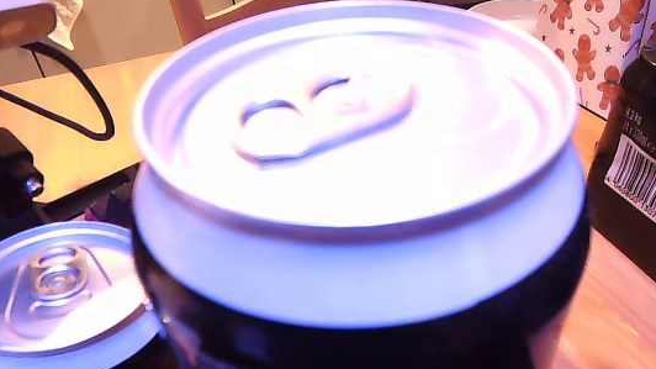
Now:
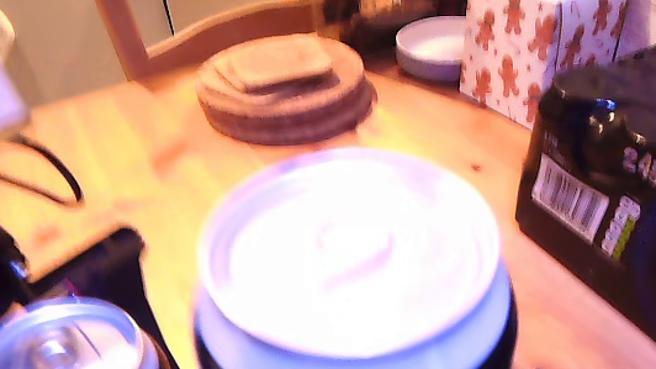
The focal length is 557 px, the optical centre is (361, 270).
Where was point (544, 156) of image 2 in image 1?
[623, 136]
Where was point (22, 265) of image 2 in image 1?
[39, 186]
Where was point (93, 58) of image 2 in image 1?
[156, 35]
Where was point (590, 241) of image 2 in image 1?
out of view
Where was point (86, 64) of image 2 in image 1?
[149, 40]
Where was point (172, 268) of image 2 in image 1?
hidden
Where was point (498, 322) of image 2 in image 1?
moved
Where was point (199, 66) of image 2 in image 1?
hidden
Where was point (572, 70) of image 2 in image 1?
out of view
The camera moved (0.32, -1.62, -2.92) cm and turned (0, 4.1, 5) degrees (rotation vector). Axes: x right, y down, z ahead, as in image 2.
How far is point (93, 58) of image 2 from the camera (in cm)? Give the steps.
In image 1: (156, 35)
Lens distortion: small
Corrected for the turn = (156, 35) rotated by (0, -4.1, -5) degrees = (89, 49)
Shift in y = 49 - 58 = -9 px, too small to triangulate
Estimated depth ≈ 169.6 cm
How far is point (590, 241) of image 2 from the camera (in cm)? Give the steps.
In image 1: out of view, so can't triangulate
Estimated depth ≈ 37.7 cm
